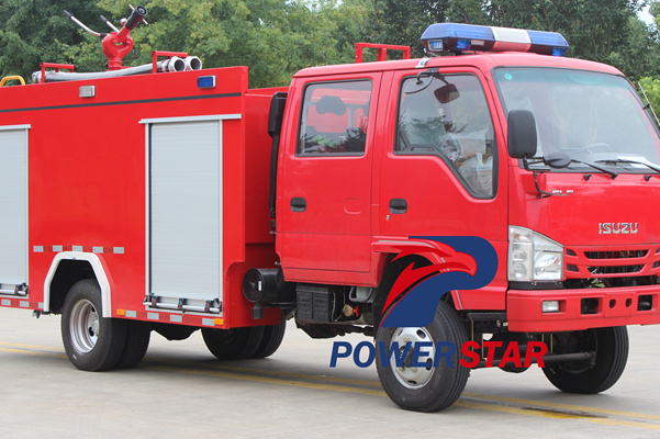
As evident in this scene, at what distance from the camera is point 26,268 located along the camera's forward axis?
11682mm

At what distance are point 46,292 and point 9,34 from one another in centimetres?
2014

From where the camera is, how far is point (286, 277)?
9.36m

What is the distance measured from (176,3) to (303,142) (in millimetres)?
16491

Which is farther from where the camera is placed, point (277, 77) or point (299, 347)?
point (277, 77)

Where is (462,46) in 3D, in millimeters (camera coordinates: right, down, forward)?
(1098, -1429, 8719)

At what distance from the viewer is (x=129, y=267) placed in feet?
34.6

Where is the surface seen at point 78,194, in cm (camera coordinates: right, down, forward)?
(-263, -26, 1108)

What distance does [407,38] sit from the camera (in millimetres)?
29864

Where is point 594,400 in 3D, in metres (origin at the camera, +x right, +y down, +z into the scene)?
(2.25, 1.54, 9.03)

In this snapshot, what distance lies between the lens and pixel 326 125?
9056mm

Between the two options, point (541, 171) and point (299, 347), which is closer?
point (541, 171)

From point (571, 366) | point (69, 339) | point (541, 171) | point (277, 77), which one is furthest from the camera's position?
point (277, 77)

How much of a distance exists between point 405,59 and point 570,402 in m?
3.21

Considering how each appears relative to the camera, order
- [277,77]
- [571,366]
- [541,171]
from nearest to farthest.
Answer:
[541,171]
[571,366]
[277,77]

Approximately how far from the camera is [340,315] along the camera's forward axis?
9339 millimetres

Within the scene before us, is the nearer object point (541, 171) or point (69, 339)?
point (541, 171)

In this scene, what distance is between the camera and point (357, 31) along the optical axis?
3379cm

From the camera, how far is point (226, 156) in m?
9.61

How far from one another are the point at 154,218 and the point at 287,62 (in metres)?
16.9

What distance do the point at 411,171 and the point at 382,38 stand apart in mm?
22669

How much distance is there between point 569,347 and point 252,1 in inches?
738

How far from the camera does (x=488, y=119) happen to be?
313 inches
